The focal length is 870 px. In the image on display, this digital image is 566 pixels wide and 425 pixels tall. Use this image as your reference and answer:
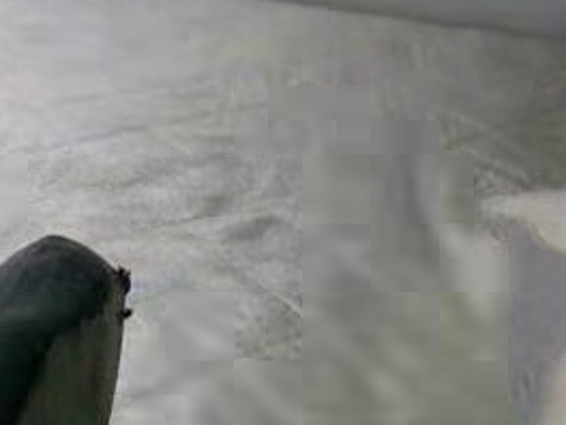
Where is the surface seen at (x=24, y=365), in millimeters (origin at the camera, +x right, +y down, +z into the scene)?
(-21, 13, 72)

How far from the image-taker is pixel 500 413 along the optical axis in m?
0.678

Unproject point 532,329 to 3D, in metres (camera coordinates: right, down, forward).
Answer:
(0.178, 0.083, 0.609)

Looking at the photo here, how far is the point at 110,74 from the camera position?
1.130 meters

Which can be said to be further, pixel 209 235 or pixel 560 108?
pixel 560 108

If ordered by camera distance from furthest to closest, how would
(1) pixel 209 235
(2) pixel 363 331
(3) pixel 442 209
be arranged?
(3) pixel 442 209
(1) pixel 209 235
(2) pixel 363 331

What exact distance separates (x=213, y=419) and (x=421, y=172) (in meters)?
0.469

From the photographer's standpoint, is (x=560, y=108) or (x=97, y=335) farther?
(x=560, y=108)

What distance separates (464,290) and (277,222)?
0.657 feet

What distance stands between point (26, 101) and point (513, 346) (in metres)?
0.661

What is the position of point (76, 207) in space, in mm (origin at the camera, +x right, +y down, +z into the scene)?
(-199, -5, 851)

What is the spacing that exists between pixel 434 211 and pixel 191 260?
0.924 feet

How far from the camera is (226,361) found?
2.256 ft

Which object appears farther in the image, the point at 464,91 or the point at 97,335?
the point at 464,91

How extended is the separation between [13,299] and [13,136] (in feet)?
3.019

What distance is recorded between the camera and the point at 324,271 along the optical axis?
0.811 metres

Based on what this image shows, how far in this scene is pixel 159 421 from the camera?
622 mm

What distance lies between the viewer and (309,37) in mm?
1335

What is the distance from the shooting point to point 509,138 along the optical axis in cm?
110.8

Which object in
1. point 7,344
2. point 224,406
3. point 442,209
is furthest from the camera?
point 442,209

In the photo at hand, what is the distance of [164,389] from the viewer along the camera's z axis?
65.1cm

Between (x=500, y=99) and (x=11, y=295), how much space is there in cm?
119.0

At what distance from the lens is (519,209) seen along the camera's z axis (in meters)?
0.740
